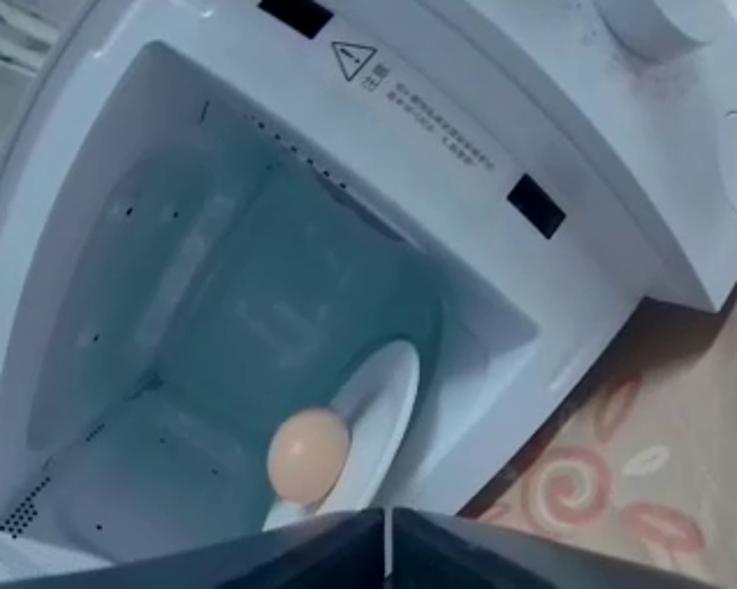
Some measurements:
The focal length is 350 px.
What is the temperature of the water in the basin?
The photo cannot show that.
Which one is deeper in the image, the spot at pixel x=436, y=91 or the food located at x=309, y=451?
The food located at x=309, y=451 is deeper.
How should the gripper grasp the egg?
Gently, with minimal force.
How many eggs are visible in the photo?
There is one egg visible.
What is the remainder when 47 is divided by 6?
The remainder is 5.
